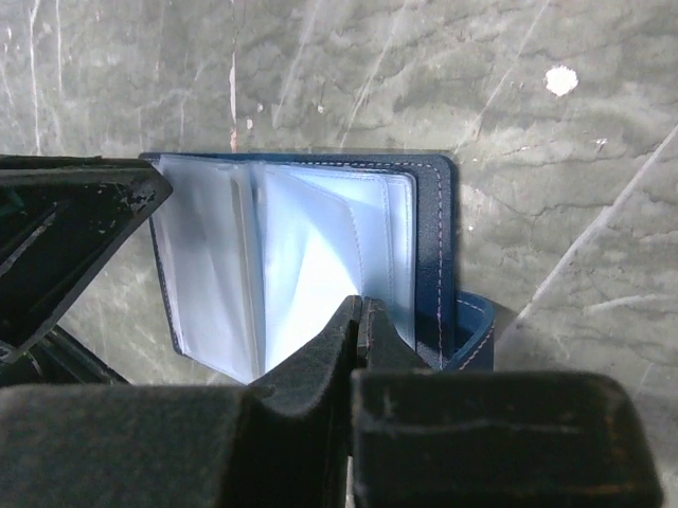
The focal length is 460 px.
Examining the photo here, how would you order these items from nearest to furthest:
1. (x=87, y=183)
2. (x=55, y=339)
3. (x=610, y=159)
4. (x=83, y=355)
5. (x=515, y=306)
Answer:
(x=610, y=159) < (x=515, y=306) < (x=87, y=183) < (x=83, y=355) < (x=55, y=339)

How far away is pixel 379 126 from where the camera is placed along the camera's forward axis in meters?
0.139

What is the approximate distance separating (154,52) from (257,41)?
64 mm

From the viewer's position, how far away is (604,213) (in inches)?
4.16

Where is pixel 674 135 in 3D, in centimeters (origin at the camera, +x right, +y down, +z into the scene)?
(7.3, -2.6, 9.2)

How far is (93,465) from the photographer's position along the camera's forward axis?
3.3 cm

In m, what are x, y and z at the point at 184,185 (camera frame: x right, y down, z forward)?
(-0.068, -0.030, 0.211)

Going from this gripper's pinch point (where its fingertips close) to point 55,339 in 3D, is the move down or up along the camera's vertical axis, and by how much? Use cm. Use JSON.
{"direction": "down", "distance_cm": 5.0}

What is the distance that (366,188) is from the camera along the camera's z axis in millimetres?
147

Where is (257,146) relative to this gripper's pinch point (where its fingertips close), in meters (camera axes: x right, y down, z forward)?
(-0.039, -0.058, 0.027)

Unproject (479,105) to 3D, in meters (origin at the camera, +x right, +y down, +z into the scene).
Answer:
(0.037, -0.039, 0.118)

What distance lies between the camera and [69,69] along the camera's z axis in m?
0.249

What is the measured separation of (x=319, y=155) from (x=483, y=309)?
75mm

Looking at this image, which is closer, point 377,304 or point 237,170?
point 377,304

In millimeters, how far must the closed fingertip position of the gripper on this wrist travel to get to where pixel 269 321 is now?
62

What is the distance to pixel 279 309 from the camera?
0.191 m

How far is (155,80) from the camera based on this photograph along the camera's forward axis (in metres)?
0.205

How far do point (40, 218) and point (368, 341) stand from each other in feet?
0.439

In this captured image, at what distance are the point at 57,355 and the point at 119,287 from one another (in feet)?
0.440

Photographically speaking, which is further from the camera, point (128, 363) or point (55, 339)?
point (55, 339)

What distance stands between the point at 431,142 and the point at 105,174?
0.124 m

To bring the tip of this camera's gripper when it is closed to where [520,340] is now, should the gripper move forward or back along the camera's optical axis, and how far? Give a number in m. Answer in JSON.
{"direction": "back", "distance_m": 0.020}

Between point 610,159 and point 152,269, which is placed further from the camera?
point 152,269

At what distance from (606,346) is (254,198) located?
0.435 feet

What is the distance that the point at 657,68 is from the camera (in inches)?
3.58

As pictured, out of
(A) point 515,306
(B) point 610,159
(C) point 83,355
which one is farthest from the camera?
(C) point 83,355

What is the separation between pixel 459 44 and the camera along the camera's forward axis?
4.59 inches
